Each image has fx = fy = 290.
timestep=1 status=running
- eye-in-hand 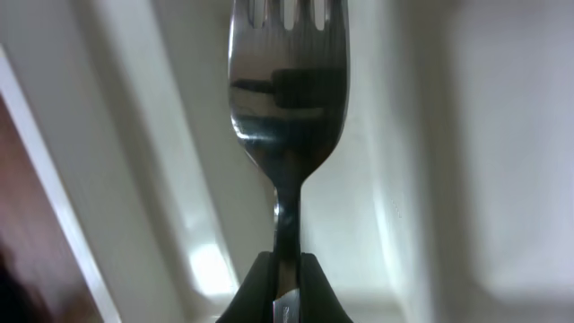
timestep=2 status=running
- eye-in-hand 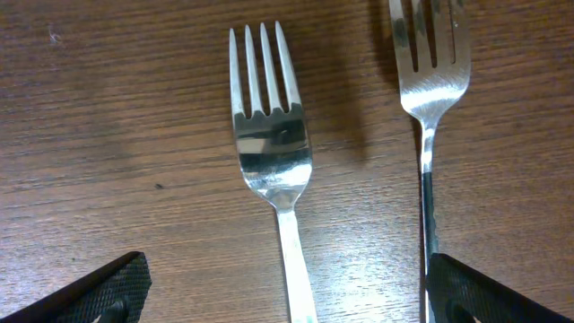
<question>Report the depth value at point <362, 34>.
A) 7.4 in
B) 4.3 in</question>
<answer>B)</answer>
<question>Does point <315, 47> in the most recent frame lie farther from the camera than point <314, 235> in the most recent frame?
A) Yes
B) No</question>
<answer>B)</answer>
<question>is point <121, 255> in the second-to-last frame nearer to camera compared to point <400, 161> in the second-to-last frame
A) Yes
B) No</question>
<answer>B)</answer>
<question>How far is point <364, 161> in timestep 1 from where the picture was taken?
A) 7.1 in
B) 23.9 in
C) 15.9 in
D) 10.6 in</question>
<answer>A)</answer>
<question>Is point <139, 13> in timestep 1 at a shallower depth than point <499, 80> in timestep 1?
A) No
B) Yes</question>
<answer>A)</answer>
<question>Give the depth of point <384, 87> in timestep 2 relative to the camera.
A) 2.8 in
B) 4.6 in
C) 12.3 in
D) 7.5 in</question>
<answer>B)</answer>
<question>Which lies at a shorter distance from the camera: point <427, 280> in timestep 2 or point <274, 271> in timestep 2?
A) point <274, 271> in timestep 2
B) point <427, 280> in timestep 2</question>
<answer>B)</answer>
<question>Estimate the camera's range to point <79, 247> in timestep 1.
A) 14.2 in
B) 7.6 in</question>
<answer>B)</answer>
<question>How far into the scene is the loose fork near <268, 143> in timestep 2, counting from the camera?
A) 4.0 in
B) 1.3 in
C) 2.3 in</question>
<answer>A)</answer>
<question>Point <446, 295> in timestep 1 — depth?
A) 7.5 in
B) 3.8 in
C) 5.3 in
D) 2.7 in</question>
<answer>A)</answer>
